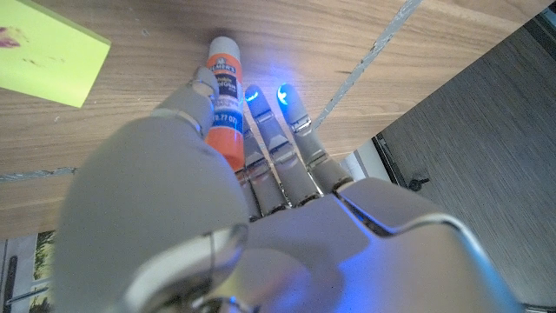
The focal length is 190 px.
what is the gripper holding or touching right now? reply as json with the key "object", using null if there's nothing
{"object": "glue stick"}

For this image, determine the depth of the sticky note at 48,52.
around 0.13 m

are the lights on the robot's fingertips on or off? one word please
on

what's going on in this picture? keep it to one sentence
a grey robot hand with glowing blue fingertips is at an orange glue stick on a wooden surface, with a yellow-green note off to the side.

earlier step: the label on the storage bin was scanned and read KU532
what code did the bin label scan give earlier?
it was KU532

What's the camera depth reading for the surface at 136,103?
around 0.20 m

